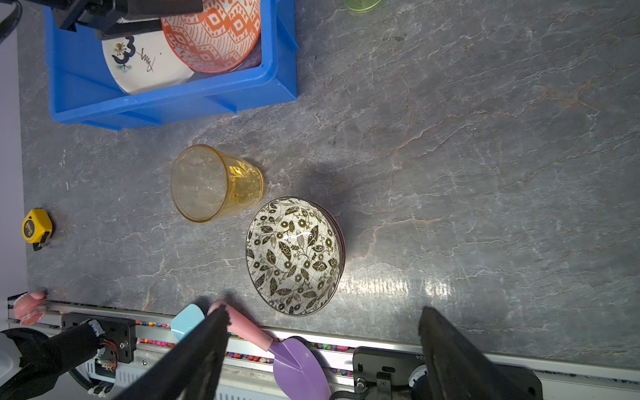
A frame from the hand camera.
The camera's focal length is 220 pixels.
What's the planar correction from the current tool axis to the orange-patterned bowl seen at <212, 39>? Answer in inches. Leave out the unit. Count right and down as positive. (-5.4, -4.8)
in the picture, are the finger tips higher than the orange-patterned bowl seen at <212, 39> no
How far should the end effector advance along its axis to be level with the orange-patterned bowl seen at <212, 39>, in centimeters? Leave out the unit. 27.5
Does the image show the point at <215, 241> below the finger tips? no
